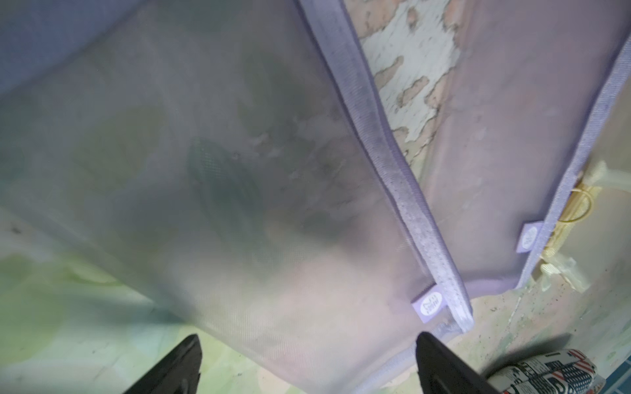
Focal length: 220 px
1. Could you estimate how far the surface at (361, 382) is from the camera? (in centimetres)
About 17.0 cm from the camera.
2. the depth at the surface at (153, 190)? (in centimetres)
Maybe 7.9 cm.
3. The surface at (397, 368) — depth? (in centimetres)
It's 17.5 cm away.
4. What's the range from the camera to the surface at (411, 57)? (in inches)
It's about 3.5 in away.
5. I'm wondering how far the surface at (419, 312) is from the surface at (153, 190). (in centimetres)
Estimated: 16.2 cm.
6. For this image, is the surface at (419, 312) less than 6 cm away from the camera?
no
